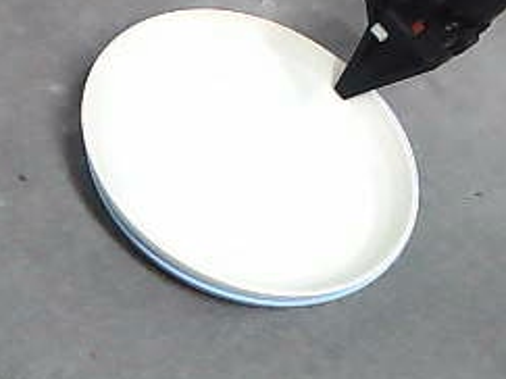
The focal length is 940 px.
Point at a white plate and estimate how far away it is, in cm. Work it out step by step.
Location: (269, 190)
Edge pixels: (113, 39), (375, 277)
Size in pixels = √((375 − 113)² + (277 − 39)²) = 354 px
Real size ≈ 20.5 cm
Depth = focal length × real size / size in pixels = 940 × 20.5 / 354 = 54.4 cm
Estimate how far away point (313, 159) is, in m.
0.571
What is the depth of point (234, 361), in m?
0.486
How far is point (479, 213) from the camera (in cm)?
58.8
